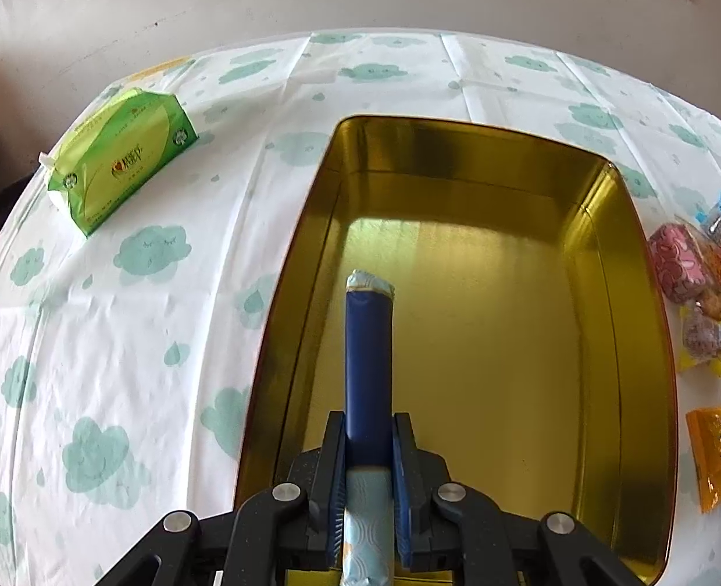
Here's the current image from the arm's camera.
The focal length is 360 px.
1. is the open gold tin @ (489, 345) closer than 80 mm to the camera
A: No
B: Yes
A
2. Where along the depth axis is the point at (525, 476), counting from the camera?
A: 142 mm
B: 79 mm
C: 255 mm
D: 44 mm
A
3. Can you tell how far the green tissue pack @ (122, 159) is from the camera?
A: 233 mm
B: 356 mm
A
4. What's the depth of the point at (629, 433) in this frame?
A: 133 mm
B: 1355 mm
C: 289 mm
D: 626 mm
A
5. Tell me whether the point at (566, 304) is closer to the camera than the dark blue snack bar @ (366, 357).
A: No
B: Yes
A
6. Please report the distance between the lens and the point at (597, 260).
A: 268 mm
B: 379 mm
C: 535 mm
D: 190 mm
D
